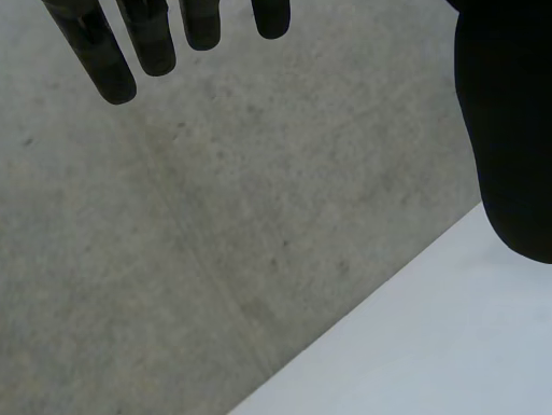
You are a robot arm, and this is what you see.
[INFO] the spot at (8, 223) vs the spot at (225, 115) closest: spot at (8, 223)
[INFO] closer to camera (the spot at (509, 362) vs the spot at (435, 161)): spot at (509, 362)
[INFO] the spot at (165, 282) camera range (millimetres): 638
[INFO] distance from the spot at (8, 223) to the spot at (524, 279) (millimetres): 682
